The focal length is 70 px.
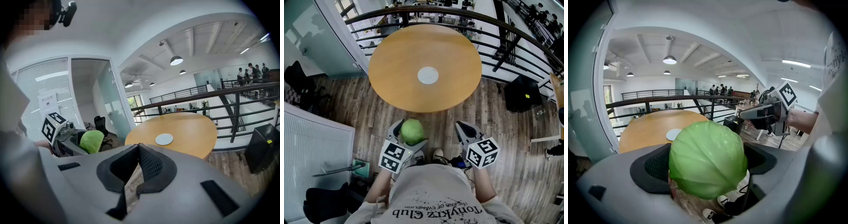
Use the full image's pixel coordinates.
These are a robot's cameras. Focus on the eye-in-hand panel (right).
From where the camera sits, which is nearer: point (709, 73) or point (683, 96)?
point (683, 96)

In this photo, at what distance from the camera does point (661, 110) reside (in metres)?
1.010

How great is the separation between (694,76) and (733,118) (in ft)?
22.034

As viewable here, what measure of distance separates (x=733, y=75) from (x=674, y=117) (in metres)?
7.090

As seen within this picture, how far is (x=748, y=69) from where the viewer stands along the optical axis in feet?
7.049

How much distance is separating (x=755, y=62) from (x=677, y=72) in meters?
6.344

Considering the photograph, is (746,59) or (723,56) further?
(723,56)

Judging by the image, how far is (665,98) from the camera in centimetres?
99.0

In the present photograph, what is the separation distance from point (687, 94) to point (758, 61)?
581.7 centimetres

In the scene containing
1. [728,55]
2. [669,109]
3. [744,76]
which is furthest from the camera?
[744,76]

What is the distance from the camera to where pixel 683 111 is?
3.532 ft

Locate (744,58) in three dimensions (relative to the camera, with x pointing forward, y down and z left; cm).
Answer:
(179.9, -191.1, -128.7)

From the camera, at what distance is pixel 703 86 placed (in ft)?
23.477

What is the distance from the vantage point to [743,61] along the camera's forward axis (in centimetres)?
178.7

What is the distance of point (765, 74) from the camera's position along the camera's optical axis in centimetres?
369.6

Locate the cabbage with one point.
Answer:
[708,159]

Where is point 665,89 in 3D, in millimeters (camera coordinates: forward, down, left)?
(5447, -2039, 4070)

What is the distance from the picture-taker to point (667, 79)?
5363mm
